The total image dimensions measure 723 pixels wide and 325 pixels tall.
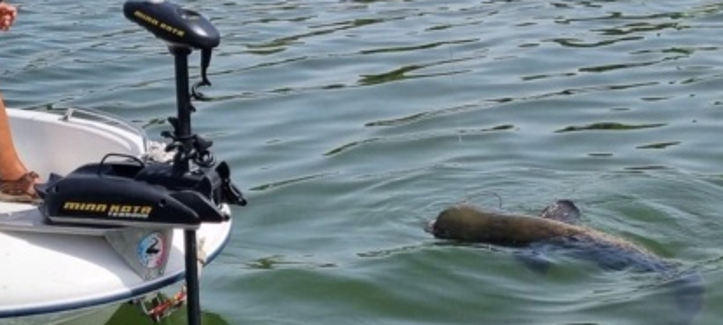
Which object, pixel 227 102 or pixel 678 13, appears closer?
pixel 227 102

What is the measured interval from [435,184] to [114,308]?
297cm

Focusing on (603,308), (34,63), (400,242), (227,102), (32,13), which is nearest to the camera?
(603,308)

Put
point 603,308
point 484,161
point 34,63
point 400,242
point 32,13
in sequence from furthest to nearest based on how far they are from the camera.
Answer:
1. point 32,13
2. point 34,63
3. point 484,161
4. point 400,242
5. point 603,308

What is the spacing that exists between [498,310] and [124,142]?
1840 mm

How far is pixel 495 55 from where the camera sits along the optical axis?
10.9 meters

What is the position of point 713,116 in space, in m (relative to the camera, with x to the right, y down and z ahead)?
(2.42, -0.32, 8.53)

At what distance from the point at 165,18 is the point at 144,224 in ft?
2.44

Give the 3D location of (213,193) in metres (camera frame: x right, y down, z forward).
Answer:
(-0.54, 0.11, 4.55)

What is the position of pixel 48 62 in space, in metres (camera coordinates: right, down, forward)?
(-2.98, -0.95, 11.67)

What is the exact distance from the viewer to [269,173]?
769 centimetres

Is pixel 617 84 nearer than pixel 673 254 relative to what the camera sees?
No

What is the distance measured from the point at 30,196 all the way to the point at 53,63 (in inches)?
251

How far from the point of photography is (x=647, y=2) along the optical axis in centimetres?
1347

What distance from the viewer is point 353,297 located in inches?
226

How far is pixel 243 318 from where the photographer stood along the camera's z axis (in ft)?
18.3

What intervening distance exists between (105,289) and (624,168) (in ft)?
12.6

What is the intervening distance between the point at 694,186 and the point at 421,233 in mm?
1661

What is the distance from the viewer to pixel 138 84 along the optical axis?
10443 mm

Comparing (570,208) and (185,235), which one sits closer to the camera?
(185,235)

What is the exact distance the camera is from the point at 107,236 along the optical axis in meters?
4.68

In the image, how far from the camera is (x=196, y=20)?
4345mm

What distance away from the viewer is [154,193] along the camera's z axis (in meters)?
4.38
